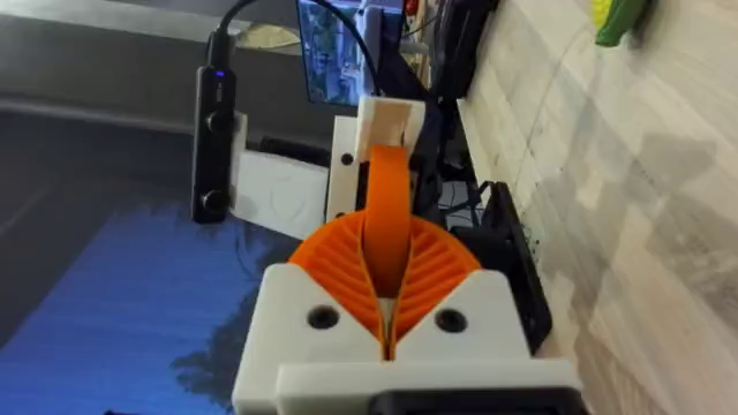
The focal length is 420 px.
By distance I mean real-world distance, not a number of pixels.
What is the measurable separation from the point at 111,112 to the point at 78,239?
1049mm

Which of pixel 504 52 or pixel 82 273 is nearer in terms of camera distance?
pixel 504 52

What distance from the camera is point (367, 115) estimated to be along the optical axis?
0.731ft

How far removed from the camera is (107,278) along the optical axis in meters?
2.40

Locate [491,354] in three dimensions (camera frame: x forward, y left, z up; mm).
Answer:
(126, -35, -46)

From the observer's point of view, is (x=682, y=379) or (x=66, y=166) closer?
(x=682, y=379)

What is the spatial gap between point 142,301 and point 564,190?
2.49 metres

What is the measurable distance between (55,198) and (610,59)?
325.9cm

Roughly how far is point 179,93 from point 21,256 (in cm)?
138.8

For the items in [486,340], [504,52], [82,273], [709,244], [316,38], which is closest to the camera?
[486,340]

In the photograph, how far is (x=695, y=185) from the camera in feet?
0.75

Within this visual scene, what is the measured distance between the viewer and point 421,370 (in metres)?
0.11

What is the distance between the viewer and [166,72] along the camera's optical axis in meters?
2.94

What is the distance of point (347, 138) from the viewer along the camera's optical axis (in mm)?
277

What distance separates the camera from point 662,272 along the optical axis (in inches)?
9.52

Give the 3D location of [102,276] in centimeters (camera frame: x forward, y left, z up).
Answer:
(240.0, 154.7, -42.6)

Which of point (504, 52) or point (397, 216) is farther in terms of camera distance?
point (504, 52)

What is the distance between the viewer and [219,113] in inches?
12.99

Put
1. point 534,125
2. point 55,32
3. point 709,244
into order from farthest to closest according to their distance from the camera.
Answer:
point 55,32, point 534,125, point 709,244

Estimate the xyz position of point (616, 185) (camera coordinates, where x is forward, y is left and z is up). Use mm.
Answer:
(296, -170, 11)

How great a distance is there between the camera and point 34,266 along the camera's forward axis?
95.16 inches

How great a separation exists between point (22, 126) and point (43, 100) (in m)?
0.23

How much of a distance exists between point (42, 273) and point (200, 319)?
967 mm
